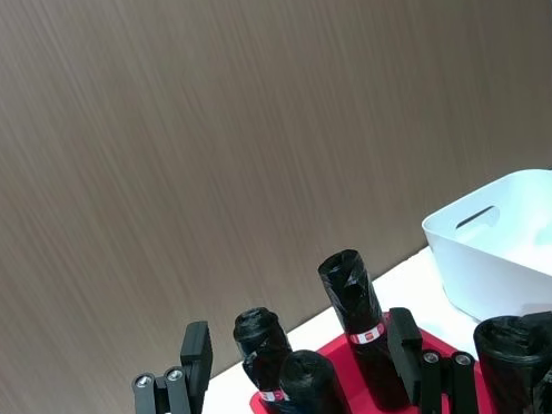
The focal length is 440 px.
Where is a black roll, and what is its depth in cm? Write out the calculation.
Location: (309, 385)
Edge pixels: (284, 392), (337, 381)
Size in the image = sqrt((337 - 284)^2 + (392 - 381)^2) = 54 px
Physical size: about 3.6 cm
Distance = focal length * physical size / size in the image = 440 * 3.6 / 54 = 29.3 cm
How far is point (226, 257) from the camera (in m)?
0.565
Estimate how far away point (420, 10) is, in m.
0.640
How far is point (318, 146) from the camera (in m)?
0.603
